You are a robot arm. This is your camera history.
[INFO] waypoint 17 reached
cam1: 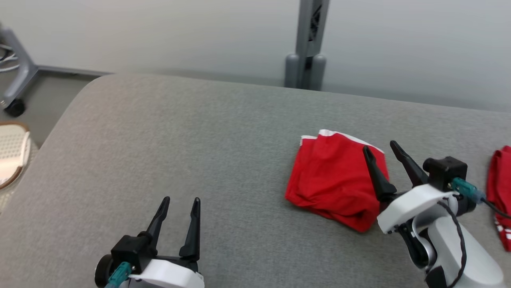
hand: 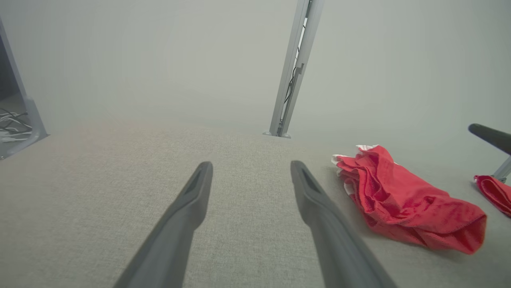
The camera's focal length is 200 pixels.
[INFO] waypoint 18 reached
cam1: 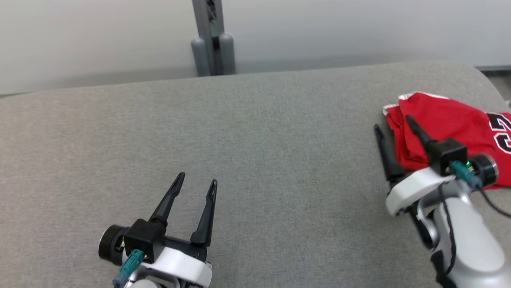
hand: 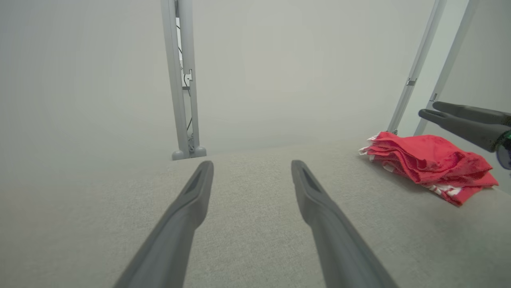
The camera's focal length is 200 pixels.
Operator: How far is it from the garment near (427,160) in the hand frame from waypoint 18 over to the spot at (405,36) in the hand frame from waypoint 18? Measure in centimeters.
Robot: 76.3cm
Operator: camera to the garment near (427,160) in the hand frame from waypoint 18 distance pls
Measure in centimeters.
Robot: 30.1cm
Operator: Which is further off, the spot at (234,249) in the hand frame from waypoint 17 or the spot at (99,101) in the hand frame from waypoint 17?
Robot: the spot at (99,101) in the hand frame from waypoint 17
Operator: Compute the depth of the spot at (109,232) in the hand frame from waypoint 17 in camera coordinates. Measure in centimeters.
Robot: 18.7cm
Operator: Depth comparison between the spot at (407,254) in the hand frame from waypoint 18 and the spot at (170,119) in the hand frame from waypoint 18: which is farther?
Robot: the spot at (170,119) in the hand frame from waypoint 18
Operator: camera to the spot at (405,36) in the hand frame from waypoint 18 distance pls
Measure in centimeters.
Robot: 77.9cm
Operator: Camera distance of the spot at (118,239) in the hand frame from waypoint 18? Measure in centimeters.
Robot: 21.1cm
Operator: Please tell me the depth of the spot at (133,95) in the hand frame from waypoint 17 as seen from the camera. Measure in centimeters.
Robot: 70.9cm
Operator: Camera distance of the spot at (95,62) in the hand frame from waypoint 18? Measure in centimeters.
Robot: 47.9cm
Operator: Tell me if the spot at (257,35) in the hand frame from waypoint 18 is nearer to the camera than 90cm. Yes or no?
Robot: yes
